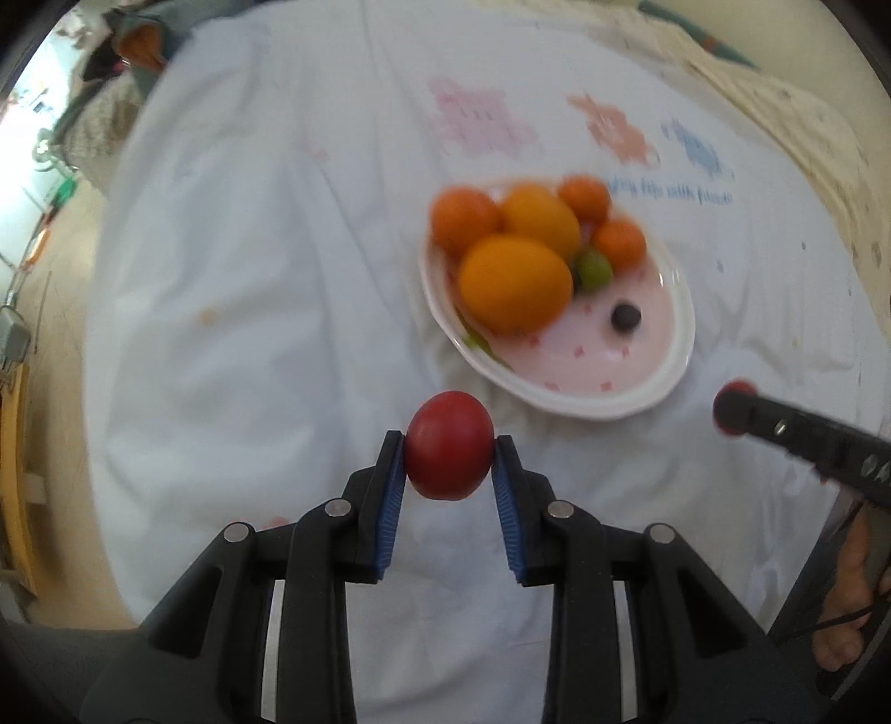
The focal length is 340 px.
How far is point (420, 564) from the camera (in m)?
0.147
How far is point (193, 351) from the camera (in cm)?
15.8
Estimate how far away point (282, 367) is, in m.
0.167
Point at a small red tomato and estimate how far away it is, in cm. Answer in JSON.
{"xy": [450, 438], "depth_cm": 10.9}
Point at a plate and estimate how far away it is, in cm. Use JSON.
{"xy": [586, 370], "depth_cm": 20.6}
